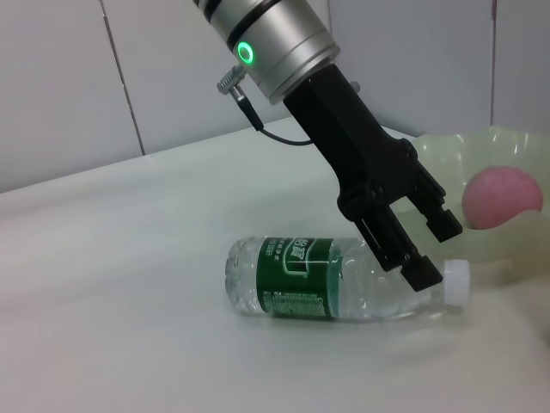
Prompt: Can u tell how long the white cap located at (457, 270) is
Roughly is fine. Write numbers in words.
Response: Three centimetres

Prompt: Depth reading at the white cap located at (457, 270)? Roughly is fine. Write numbers in words.
Response: Thirty-six centimetres

Prompt: Could you work out the distance between the white cap located at (457, 270) and the bottle located at (318, 279)? Roughly is fine. Write numbers in words.
Response: Ten centimetres

